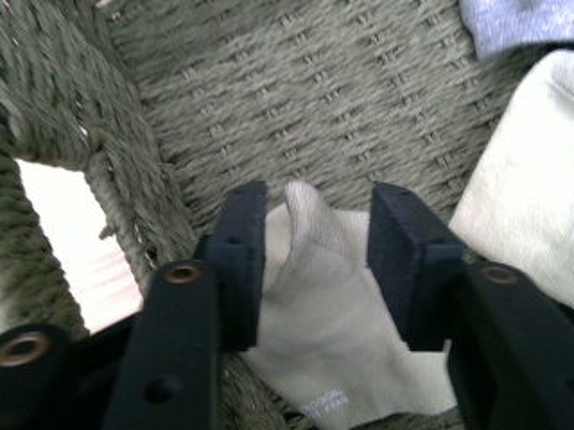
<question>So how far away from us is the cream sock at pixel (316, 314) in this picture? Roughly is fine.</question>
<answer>159 mm.</answer>
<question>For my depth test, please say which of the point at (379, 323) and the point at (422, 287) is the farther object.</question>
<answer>The point at (379, 323).</answer>
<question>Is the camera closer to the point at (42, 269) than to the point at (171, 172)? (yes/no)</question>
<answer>Yes.</answer>
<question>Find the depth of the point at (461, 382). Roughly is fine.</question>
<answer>71 mm.</answer>
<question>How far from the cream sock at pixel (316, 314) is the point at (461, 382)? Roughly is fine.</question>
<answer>91 mm.</answer>
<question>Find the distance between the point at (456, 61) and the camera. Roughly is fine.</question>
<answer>163 mm.</answer>
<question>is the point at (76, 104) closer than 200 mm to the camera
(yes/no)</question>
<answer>Yes.</answer>
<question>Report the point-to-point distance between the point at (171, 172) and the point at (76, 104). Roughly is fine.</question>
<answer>58 mm.</answer>
